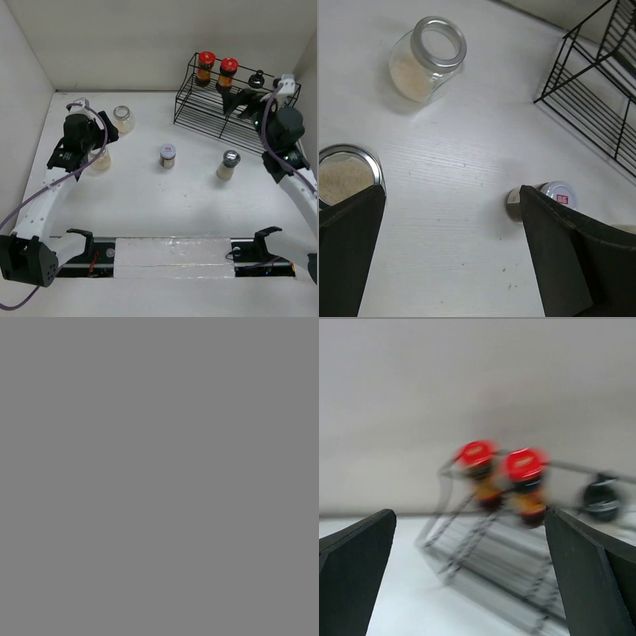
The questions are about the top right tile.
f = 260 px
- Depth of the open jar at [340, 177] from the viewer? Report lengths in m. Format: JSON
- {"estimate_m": 0.310}
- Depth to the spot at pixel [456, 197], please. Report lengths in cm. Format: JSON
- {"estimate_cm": 38.8}
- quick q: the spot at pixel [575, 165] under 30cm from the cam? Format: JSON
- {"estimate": false}
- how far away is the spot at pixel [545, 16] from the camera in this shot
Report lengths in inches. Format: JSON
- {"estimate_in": 22.7}
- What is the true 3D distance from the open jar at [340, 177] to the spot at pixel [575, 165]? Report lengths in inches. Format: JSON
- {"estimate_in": 16.3}
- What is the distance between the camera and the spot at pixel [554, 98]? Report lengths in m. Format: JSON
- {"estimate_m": 0.529}
